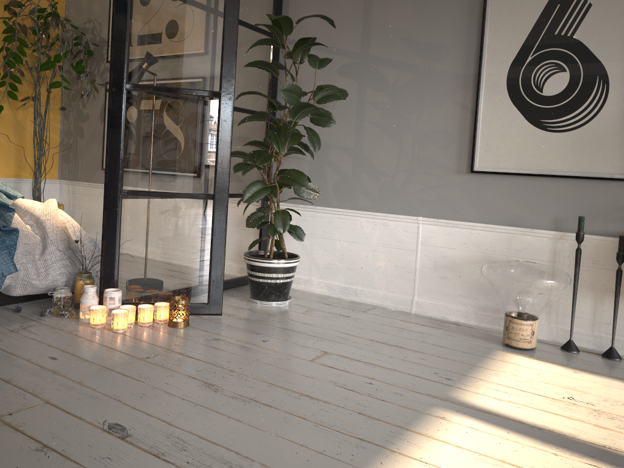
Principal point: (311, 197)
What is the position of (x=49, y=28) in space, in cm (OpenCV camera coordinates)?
(-245, -157, 502)

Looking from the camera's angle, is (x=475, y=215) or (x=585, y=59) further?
(x=475, y=215)

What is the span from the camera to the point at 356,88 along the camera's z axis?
3582 millimetres

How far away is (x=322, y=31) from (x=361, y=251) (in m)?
1.53

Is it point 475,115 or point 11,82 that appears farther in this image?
point 11,82

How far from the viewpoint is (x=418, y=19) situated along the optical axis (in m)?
3.35

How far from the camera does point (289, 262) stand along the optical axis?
327 cm

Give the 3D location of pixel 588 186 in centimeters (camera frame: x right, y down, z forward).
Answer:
(145, -6, 284)

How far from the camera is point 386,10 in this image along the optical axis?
136 inches

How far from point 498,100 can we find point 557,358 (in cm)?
141

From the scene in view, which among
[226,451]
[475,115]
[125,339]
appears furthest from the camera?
[475,115]

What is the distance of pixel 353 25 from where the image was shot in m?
3.59

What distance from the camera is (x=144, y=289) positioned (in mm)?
2884

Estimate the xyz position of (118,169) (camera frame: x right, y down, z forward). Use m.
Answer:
(-1.01, -0.15, 2.81)

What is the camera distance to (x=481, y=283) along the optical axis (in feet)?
10.3

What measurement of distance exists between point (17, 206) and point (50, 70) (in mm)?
2601

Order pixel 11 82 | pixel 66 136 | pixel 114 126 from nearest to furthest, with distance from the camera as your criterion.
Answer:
pixel 114 126
pixel 11 82
pixel 66 136

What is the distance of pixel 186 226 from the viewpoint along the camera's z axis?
9.54 ft

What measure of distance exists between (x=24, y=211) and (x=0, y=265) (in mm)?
495

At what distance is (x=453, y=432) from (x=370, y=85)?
2315 mm

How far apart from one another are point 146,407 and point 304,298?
5.86 feet

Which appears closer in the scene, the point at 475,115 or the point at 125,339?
the point at 125,339

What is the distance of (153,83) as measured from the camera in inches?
112
